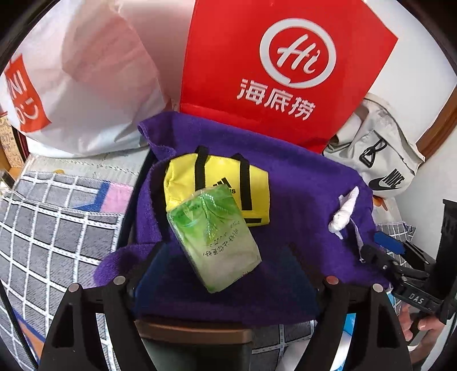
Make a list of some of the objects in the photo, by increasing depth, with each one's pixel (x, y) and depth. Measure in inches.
- green tissue pack: [209, 226], 5.1 in
- yellow bag: [185, 174], 6.4 in
- white twisted tissue: [341, 218], 7.5 in
- purple towel: [306, 186], 9.3 in

